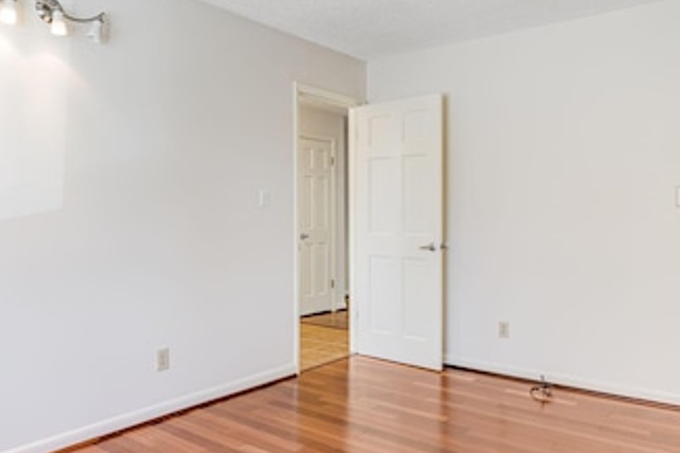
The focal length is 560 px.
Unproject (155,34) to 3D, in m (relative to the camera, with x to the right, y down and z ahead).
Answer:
(-1.00, -1.04, 3.01)

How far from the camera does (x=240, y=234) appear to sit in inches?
138

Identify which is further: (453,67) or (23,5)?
(453,67)

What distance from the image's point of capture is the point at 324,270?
21.4ft

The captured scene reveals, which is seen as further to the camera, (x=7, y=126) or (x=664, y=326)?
(x=664, y=326)

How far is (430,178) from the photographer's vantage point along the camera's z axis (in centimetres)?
404

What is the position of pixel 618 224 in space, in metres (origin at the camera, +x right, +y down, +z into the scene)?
(1.67, -0.01, 3.49)

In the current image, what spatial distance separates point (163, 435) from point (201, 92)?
6.22 ft

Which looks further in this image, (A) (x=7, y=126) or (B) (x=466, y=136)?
(B) (x=466, y=136)

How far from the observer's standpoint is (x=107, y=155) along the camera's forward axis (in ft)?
9.15

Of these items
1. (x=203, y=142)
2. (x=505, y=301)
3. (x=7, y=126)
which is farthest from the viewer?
(x=505, y=301)

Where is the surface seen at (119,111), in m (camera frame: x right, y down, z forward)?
(-1.14, -0.59, 2.85)

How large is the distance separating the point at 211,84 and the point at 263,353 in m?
1.74

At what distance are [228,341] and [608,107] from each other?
272 cm

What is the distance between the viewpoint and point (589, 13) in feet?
11.6

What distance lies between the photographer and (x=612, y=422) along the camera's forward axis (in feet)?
10.1

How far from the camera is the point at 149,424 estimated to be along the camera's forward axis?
296cm

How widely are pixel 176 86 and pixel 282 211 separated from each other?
110 cm

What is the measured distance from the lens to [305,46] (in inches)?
157

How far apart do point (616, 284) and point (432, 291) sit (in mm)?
1159

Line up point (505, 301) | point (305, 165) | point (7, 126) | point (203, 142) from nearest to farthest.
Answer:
point (7, 126), point (203, 142), point (505, 301), point (305, 165)

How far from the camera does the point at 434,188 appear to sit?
4.01m

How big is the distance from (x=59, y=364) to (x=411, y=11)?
9.11 ft
